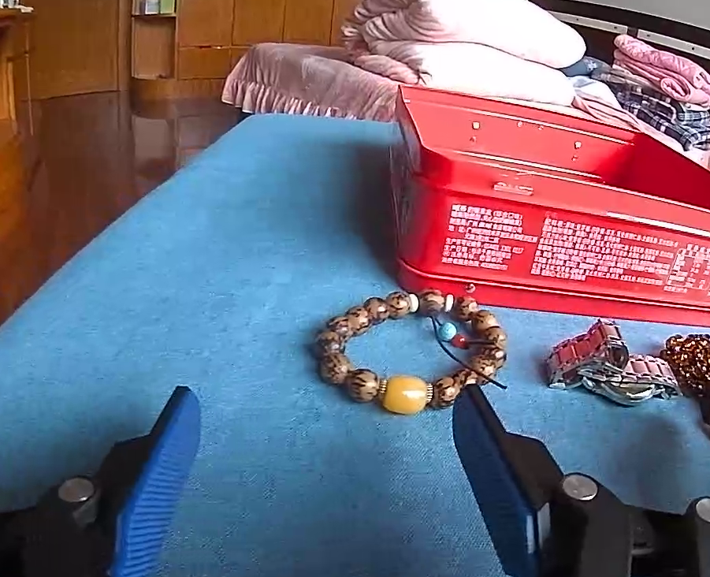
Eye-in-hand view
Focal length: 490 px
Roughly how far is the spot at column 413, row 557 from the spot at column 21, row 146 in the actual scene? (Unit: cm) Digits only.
169.8

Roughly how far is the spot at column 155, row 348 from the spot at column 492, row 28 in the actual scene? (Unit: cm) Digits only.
128.4

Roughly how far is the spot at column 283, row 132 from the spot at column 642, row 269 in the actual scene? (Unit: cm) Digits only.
35.3

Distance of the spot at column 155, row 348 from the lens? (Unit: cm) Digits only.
17.1

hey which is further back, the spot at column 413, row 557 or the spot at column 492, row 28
spot at column 492, row 28

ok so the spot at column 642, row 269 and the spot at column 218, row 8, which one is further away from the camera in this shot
spot at column 218, row 8

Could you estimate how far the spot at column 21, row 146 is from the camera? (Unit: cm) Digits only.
127.8

